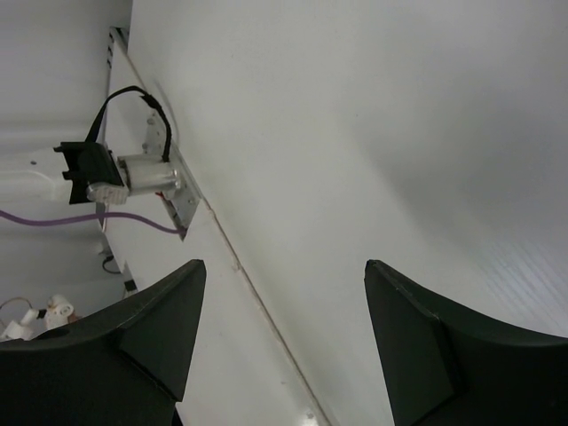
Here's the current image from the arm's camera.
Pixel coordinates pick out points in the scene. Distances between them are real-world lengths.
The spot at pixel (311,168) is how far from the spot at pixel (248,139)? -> 10.8 cm
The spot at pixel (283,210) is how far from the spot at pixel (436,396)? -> 32.4 cm
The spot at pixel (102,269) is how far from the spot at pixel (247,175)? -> 129.1 cm
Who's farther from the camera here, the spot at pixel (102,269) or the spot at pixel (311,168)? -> the spot at pixel (102,269)
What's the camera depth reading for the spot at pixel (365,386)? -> 35.7 cm
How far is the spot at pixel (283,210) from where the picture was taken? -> 39.8 cm
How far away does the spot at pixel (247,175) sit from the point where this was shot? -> 43.9 cm
